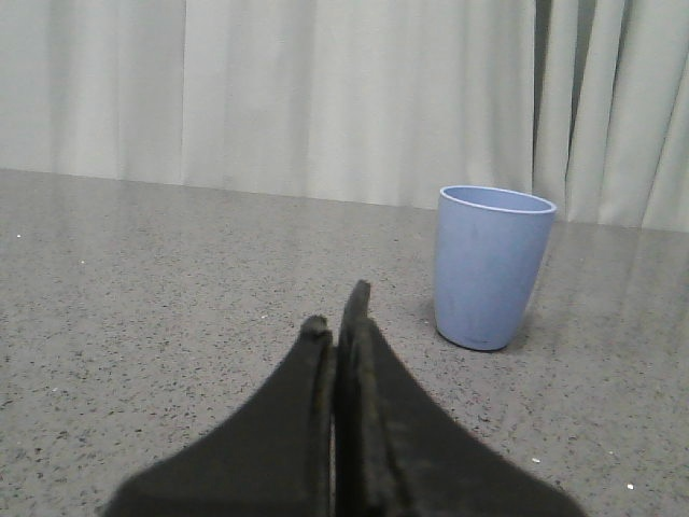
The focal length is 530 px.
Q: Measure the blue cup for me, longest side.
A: 4.7 inches
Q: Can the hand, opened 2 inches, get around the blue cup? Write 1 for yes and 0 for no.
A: 0
